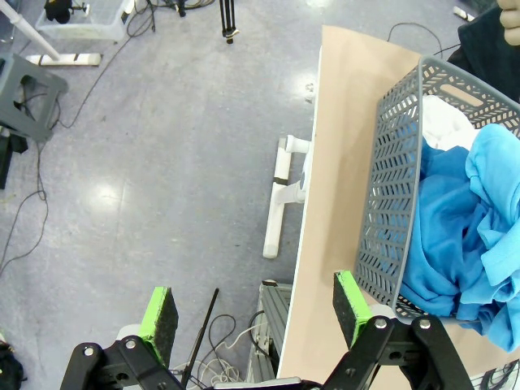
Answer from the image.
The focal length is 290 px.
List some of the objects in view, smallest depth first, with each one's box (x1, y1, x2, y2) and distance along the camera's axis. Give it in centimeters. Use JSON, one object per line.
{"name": "gray plastic laundry basket", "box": [355, 56, 520, 320], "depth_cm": 31.6}
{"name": "white cloth", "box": [422, 95, 479, 150], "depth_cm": 34.8}
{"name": "black tripod", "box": [219, 0, 238, 44], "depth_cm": 107.0}
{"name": "clear plastic bin", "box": [35, 0, 134, 41], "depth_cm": 119.4}

